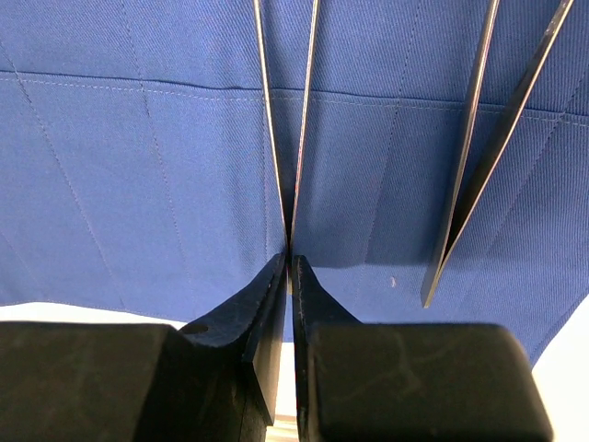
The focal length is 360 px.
* **point 184,138 vs point 512,273 farther:** point 512,273
* **range point 399,172 to point 184,138:** 7.3 cm
* **closer to camera (point 33,399 vs point 399,172):** point 33,399
* **point 166,225 z distance from camera:** 15.0 cm
* **point 117,64 distance to camera:** 10.8 cm
* **spatial distance point 166,225 to point 124,284:** 5.4 cm
